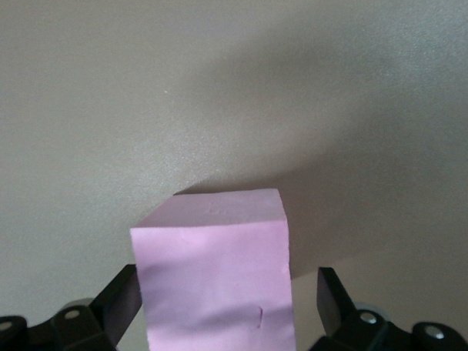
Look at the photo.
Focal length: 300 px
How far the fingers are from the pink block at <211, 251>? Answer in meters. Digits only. 0.056
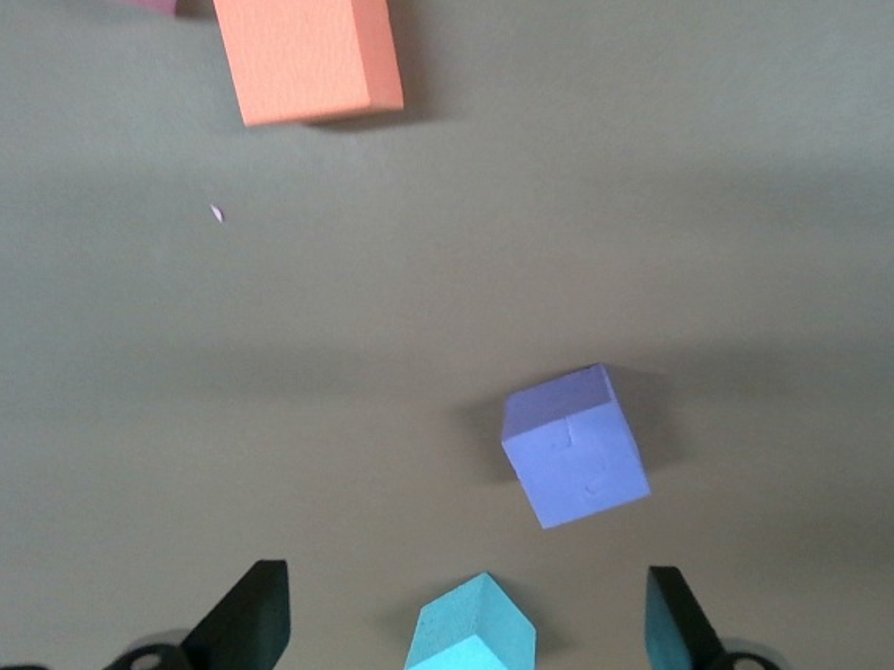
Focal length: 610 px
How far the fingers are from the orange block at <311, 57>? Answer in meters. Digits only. 0.226
